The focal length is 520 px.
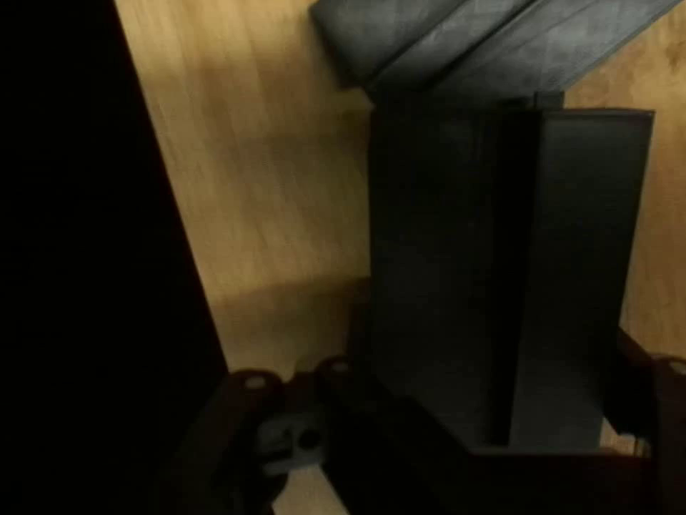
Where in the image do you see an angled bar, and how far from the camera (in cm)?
(491, 50), 14.3 cm

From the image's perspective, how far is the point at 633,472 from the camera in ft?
0.285

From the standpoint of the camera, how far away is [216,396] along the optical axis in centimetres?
11.1

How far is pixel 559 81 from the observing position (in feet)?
0.478

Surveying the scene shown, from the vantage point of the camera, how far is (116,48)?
171 mm

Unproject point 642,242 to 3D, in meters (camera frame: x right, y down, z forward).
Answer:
(0.105, -0.005, 0.178)

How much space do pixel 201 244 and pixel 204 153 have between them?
0.032m

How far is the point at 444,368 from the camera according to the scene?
0.480 feet

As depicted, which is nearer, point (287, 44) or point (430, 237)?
point (430, 237)

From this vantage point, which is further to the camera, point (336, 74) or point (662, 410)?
point (336, 74)

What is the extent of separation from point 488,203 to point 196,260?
0.355ft

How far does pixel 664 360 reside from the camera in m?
0.120

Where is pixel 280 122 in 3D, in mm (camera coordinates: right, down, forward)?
(-20, -44, 174)

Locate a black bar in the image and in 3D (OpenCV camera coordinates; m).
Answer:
(459, 272), at (0.031, 0.004, 0.137)

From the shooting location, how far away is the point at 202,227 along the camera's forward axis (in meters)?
0.187

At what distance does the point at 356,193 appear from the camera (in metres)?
0.180

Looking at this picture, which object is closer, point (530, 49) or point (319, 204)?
point (530, 49)

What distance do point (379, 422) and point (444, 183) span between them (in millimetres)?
63

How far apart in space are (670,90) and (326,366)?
0.461 feet
